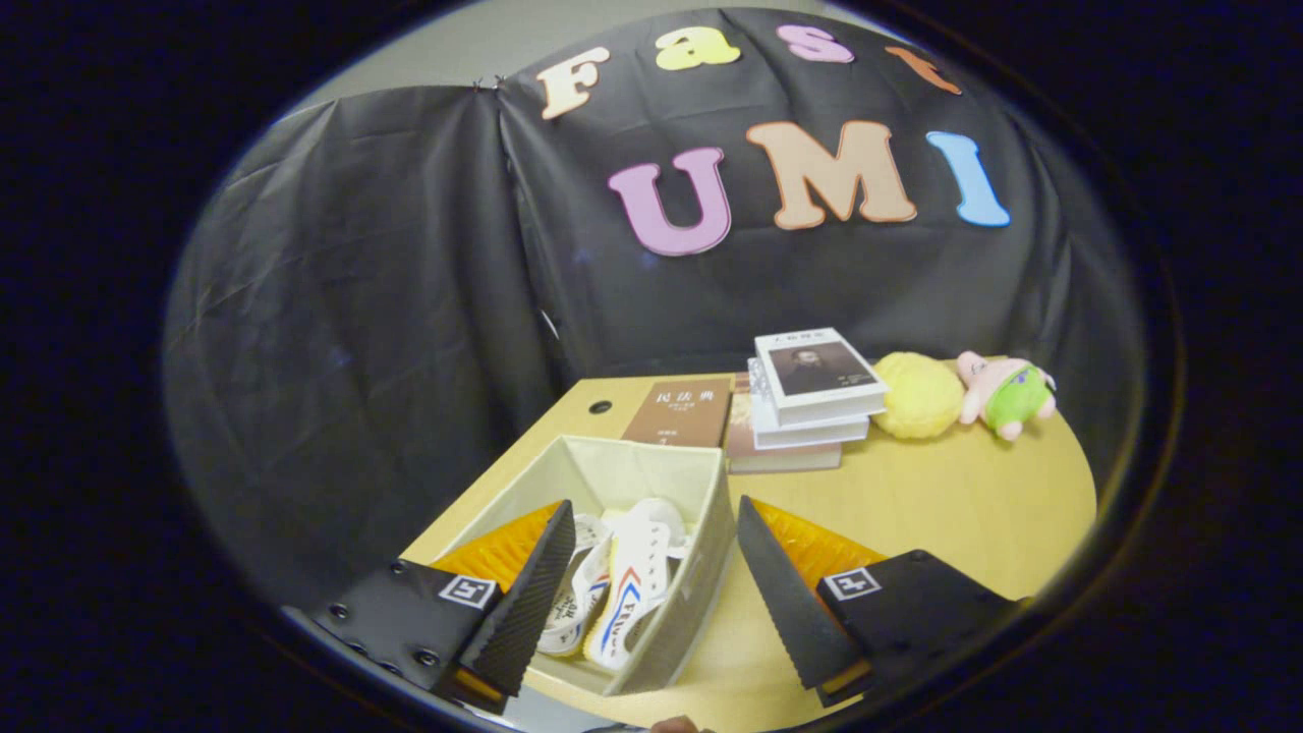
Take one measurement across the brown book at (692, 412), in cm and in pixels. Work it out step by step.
True size ~ 16.9 cm
Opposite edges: (637, 412), (727, 412)
Size in pixels = 727 - 637 = 90 px
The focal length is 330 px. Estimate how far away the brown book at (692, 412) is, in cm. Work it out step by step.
Depth = focal length * true size / size in pixels = 330 * 16.9 / 90 = 62.0 cm
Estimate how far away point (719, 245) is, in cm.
80.1
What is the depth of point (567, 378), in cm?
116.3
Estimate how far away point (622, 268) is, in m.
0.94
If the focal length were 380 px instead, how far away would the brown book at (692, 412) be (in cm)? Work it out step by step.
Depth = focal length * true size / size in pixels = 380 * 16.9 / 90 = 71.4 cm
